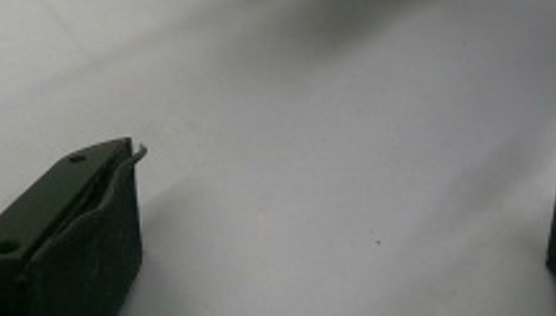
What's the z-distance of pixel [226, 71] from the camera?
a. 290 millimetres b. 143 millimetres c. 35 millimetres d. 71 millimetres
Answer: b.
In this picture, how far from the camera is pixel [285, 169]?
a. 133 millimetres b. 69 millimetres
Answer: a.
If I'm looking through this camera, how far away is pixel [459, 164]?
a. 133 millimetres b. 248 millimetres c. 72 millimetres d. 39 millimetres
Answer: a.
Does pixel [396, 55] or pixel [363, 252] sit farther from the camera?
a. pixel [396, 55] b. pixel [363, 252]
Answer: a.
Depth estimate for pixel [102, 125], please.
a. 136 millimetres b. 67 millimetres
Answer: a.
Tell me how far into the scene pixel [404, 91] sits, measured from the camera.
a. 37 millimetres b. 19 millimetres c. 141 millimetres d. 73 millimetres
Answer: c.
